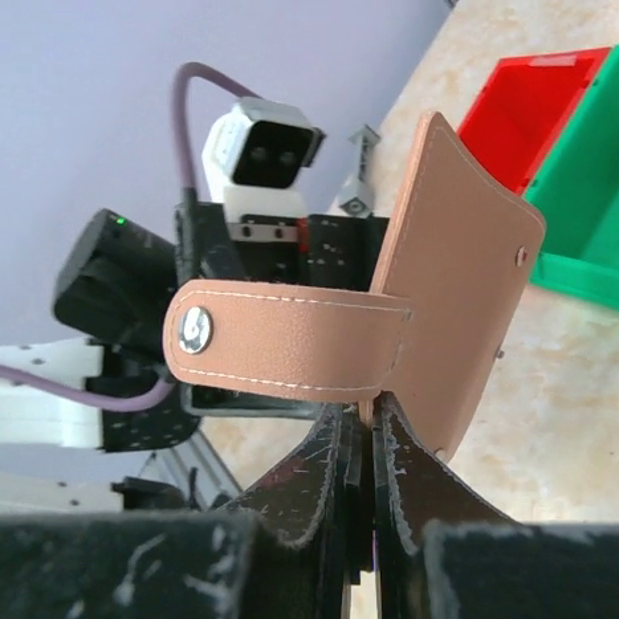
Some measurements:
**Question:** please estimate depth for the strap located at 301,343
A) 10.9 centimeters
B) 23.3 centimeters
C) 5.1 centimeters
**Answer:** A)

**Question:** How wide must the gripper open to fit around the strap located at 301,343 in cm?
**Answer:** 2.2 centimeters

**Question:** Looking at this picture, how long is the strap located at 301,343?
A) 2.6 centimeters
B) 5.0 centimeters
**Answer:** B)

